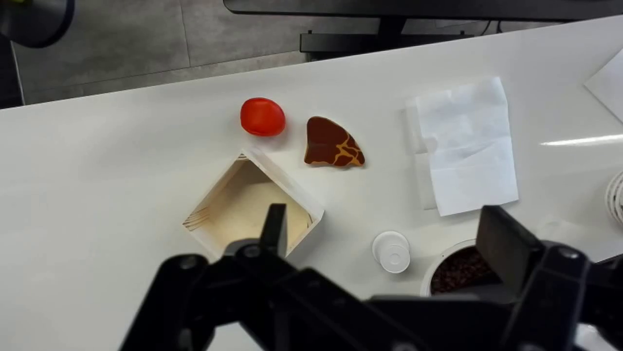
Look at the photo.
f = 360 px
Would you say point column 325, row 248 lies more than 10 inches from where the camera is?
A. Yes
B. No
A
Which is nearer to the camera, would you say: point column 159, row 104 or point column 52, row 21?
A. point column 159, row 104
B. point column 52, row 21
A
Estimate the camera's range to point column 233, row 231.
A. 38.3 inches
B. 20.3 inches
B
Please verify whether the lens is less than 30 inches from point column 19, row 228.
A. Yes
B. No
A
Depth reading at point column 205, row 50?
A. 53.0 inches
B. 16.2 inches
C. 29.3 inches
A
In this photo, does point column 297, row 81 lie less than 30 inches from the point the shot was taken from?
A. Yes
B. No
A
